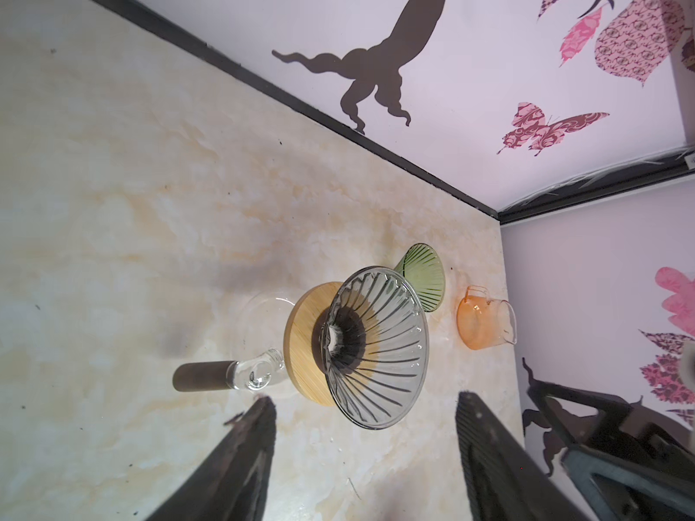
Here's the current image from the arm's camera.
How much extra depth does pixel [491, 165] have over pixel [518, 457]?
58.1 cm
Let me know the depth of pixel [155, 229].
30.2 cm
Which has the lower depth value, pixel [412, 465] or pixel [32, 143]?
pixel [32, 143]
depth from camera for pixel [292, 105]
44.3 cm
